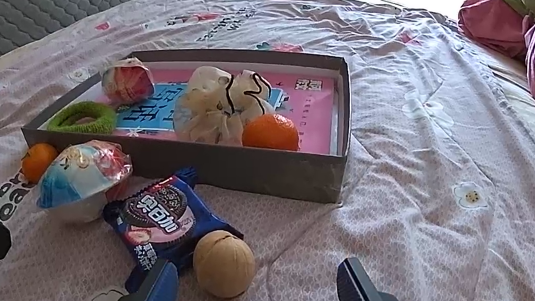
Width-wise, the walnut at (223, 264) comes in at 3.2 centimetres.
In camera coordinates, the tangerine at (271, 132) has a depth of 21.1 centimetres.
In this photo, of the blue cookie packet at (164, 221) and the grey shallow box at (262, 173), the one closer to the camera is the blue cookie packet.
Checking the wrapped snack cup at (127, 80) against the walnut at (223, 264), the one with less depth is the walnut.
